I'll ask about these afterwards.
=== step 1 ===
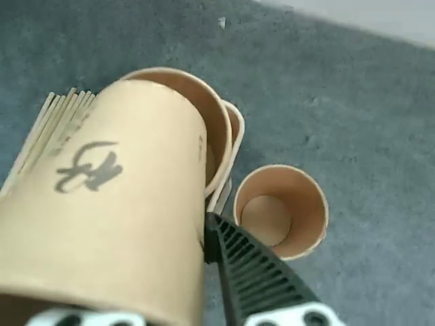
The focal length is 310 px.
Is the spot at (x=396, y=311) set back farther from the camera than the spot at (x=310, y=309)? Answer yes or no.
Yes.
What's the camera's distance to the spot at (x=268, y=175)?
Its depth is about 264 millimeters.
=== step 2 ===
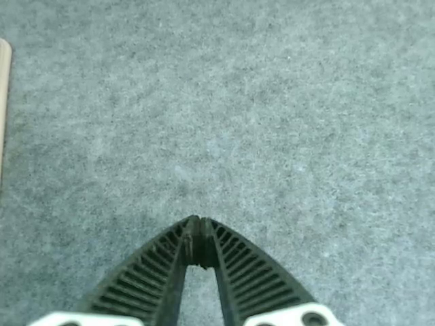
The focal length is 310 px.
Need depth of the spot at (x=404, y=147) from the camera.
It's 185 millimeters away.
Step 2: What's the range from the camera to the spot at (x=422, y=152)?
Somewhere near 183 millimeters.
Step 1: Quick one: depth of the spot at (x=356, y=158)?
It's about 351 millimeters away.
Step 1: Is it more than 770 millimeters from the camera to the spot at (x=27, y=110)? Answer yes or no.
No.
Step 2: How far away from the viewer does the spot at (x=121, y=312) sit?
That's 78 millimeters.
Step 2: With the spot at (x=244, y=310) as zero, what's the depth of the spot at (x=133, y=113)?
Just about 120 millimeters.
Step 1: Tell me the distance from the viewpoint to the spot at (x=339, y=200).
I'd estimate 335 millimeters.
